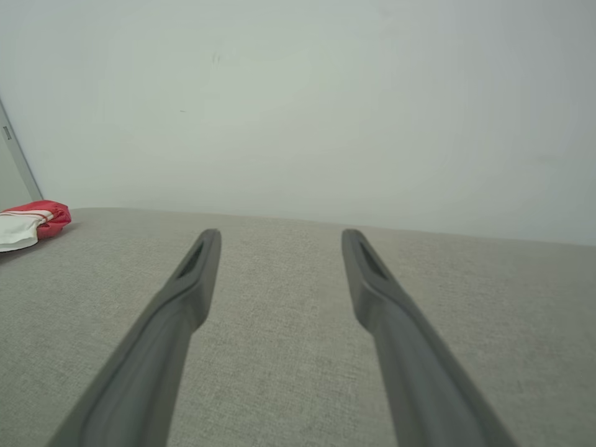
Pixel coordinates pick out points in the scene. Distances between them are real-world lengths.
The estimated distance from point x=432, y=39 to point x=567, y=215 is 36.4 cm.
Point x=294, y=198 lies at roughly 63.3 cm from the camera.
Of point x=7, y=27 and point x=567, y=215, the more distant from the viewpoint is point x=7, y=27.
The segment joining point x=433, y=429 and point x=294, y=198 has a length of 58.5 cm.
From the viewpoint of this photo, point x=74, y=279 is 34.3 cm away.
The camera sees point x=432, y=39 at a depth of 45.6 cm.
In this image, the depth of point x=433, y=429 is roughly 5.6 cm.
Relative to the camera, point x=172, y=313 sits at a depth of 7.2 cm.
